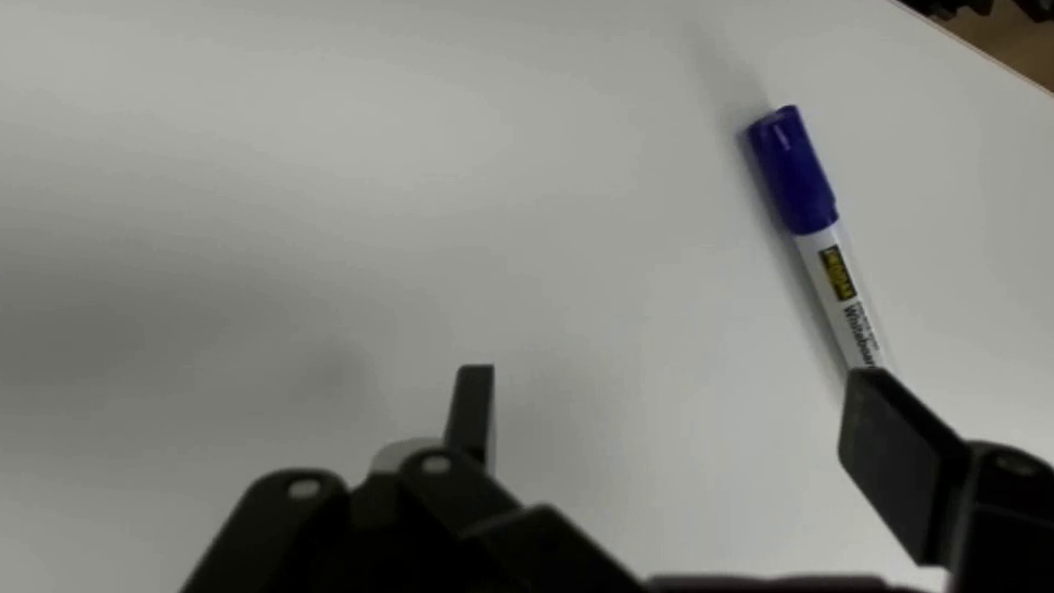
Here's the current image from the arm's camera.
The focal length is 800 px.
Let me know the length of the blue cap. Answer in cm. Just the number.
4.0
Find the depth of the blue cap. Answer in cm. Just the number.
24.5
